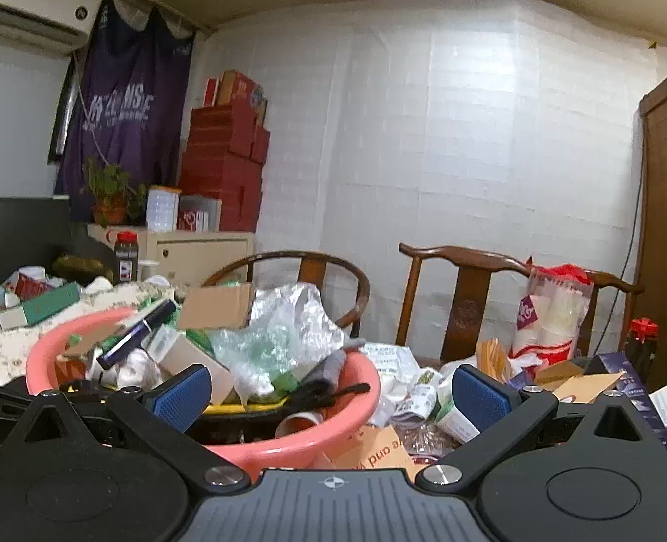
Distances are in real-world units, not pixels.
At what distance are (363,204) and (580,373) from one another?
1.320 meters

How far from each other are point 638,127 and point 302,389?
1.816 metres

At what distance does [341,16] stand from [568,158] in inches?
51.81

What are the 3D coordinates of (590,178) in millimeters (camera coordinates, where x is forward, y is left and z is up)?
(1268, -1095, 399)

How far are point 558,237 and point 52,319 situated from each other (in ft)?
5.452

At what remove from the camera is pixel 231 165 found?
157.2cm

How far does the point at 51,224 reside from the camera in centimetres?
107.7

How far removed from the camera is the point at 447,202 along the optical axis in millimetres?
1484

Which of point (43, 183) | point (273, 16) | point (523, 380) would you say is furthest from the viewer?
point (273, 16)

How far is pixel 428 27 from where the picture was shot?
143.7 cm

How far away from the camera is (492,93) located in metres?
1.352

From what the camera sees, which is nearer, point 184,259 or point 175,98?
point 184,259

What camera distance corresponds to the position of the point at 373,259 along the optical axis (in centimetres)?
164.6

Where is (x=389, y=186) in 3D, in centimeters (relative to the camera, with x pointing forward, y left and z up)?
(159.0, -24.4, 37.3)

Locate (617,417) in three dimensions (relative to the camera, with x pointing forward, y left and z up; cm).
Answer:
(6.7, -7.1, -3.7)

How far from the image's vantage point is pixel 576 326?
53.0 cm

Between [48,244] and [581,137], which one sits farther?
[581,137]

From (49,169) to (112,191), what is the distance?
21.16 inches

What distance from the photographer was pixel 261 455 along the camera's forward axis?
0.214m

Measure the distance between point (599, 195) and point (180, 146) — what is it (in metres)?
2.137

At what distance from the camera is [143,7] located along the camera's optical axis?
4.561ft

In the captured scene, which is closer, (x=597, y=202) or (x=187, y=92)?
(x=597, y=202)

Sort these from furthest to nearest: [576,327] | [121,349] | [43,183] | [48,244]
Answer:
[43,183] > [48,244] > [576,327] > [121,349]
